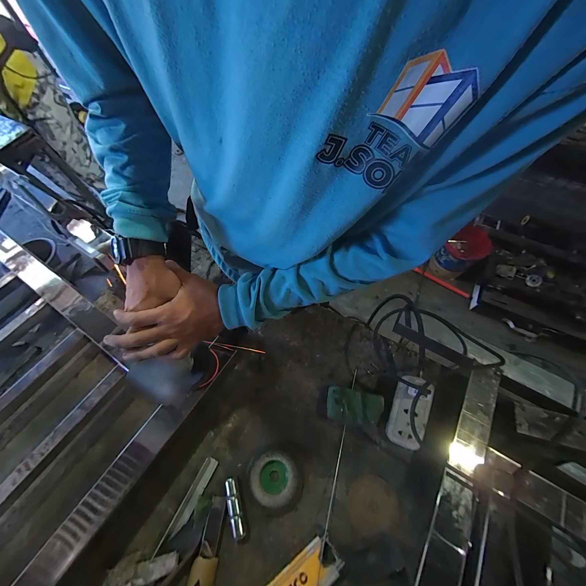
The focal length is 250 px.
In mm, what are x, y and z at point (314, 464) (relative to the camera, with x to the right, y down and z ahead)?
(37, 302, 437)

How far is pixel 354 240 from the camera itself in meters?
0.302

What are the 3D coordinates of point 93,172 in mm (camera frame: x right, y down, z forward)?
(-1063, -640, 1326)

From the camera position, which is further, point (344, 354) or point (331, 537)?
point (344, 354)

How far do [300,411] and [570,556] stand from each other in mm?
421

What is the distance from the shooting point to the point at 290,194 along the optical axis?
226 mm

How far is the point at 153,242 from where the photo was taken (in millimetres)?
348

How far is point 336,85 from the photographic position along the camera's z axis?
15.0 centimetres

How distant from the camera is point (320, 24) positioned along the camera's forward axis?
0.434 feet

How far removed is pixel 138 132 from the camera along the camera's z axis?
0.310 metres

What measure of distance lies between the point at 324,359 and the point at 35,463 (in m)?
0.514

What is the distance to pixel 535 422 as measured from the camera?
420mm

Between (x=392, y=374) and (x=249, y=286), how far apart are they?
1.104ft

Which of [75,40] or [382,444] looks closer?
[75,40]

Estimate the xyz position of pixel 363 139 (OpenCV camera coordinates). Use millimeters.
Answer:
(50, -111, 179)

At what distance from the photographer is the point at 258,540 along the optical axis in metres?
0.395

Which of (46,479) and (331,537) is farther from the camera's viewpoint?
(46,479)

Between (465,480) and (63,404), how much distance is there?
0.721m

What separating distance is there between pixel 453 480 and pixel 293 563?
0.269 metres

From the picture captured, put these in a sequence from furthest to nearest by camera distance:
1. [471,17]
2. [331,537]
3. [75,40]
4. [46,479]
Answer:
[46,479]
[331,537]
[75,40]
[471,17]

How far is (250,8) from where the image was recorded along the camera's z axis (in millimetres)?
140

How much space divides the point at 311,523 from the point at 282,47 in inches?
22.76

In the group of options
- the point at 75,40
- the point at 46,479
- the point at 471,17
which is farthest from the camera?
the point at 46,479
